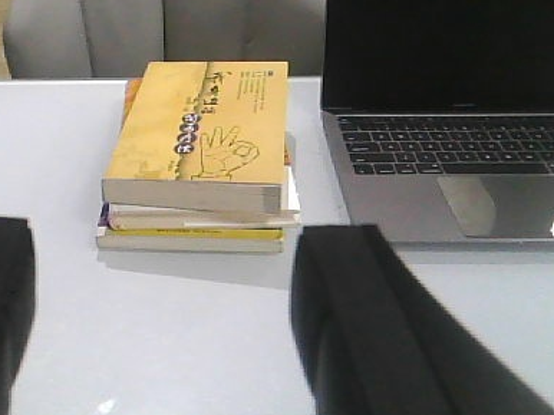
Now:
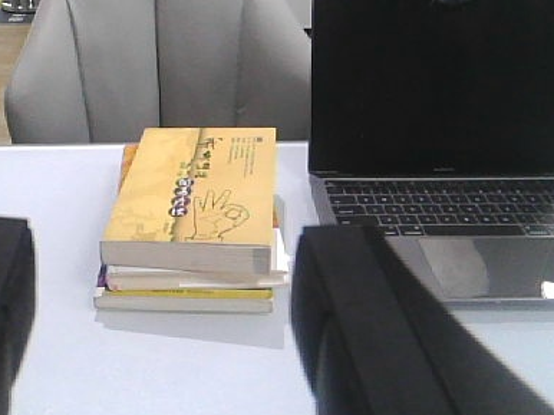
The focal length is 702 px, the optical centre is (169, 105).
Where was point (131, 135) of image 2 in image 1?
[134, 69]
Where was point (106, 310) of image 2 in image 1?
[109, 250]
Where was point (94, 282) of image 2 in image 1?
[95, 221]
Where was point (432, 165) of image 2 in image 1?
[452, 101]
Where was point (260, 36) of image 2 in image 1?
out of view
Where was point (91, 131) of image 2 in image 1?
[92, 65]
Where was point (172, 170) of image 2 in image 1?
[178, 105]
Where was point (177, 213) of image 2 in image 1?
[183, 150]
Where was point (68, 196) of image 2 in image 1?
[69, 132]
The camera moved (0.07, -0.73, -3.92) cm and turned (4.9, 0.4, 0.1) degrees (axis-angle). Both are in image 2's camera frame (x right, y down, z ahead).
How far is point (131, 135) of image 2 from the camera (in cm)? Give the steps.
In image 1: (134, 69)
Lens distortion: small
With the camera's turn undone = (134, 69) rotated by (-4.9, -0.4, -0.1) degrees = (129, 129)
Disparity in y = 129 - 135 = -6 px, too small to triangulate
Depth: about 115.0 cm
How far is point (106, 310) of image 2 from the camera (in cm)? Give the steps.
In image 1: (109, 250)
Lens distortion: small
With the camera's turn undone = (109, 250) rotated by (-4.9, -0.4, -0.1) degrees = (103, 314)
Disparity in y = 314 - 310 = 4 px, too small to triangulate
Depth: about 61.1 cm
